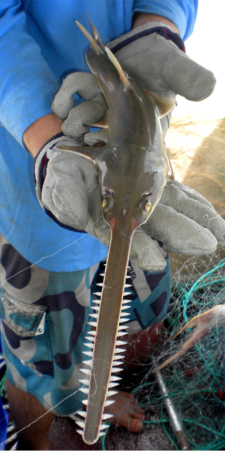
The estimated length of the glove cuff at pixel x=42, y=172 is 5 inches.
For the glove cuff at pixel x=42, y=172 versus the sawfish, the deeper object is the glove cuff.
